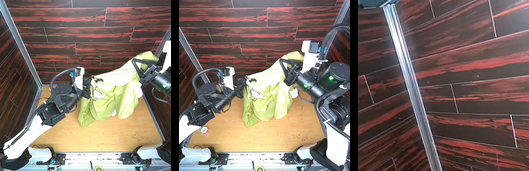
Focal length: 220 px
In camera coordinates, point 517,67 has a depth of 24 in.
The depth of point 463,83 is 30 in.
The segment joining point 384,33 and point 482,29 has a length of 18 in.
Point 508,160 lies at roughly 29 in from the camera.
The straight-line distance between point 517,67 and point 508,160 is 12 in.
